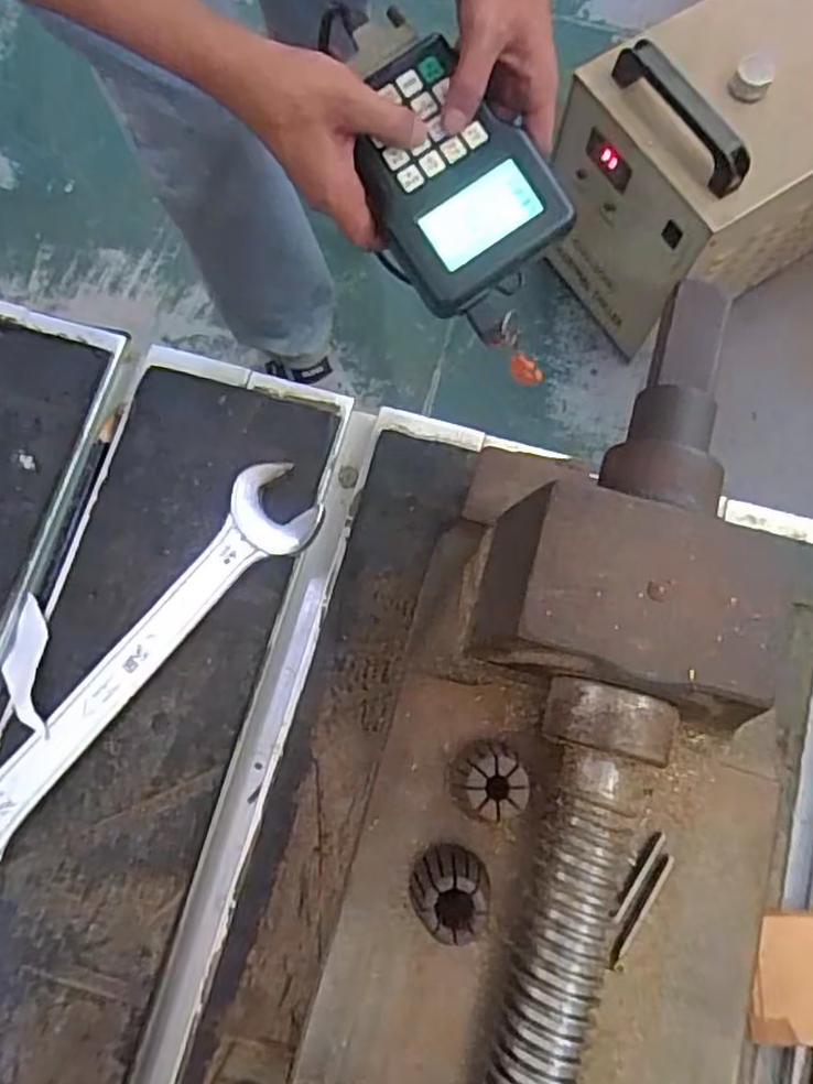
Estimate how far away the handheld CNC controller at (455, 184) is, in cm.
46.9
